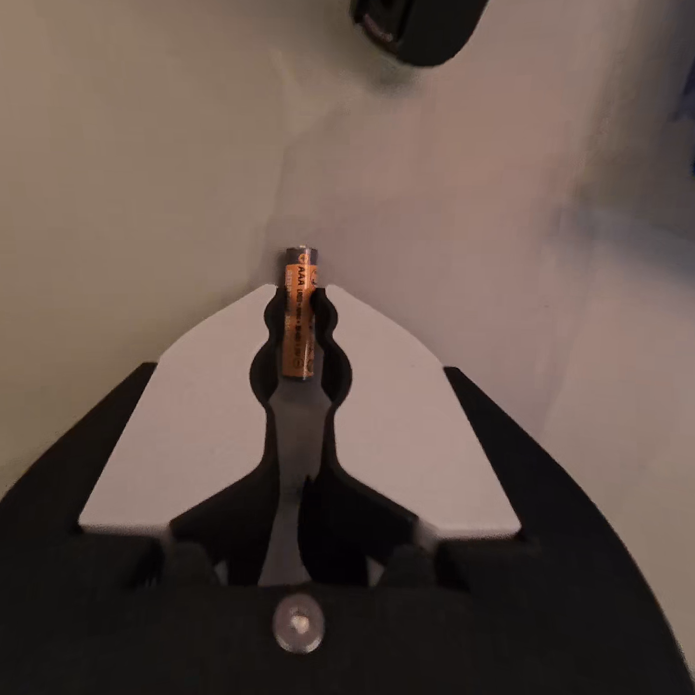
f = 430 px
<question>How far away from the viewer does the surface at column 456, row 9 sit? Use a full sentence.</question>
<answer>Seen from the camera, the surface at column 456, row 9 lies at a depth of 116 millimetres.</answer>
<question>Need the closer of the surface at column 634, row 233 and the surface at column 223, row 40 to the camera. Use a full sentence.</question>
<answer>Out of the surface at column 634, row 233 and the surface at column 223, row 40, closest to the camera is the surface at column 223, row 40.</answer>
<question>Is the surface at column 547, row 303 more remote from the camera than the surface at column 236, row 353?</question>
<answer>Yep</answer>
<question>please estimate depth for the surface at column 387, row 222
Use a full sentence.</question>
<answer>From the lens, the surface at column 387, row 222 is about 148 millimetres away.</answer>
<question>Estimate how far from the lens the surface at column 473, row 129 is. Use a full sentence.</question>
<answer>The camera's distance to the surface at column 473, row 129 comes out to 150 millimetres.</answer>
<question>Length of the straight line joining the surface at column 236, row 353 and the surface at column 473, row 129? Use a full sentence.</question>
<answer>The Euclidean distance from the surface at column 236, row 353 to the surface at column 473, row 129 measures 116 millimetres.</answer>
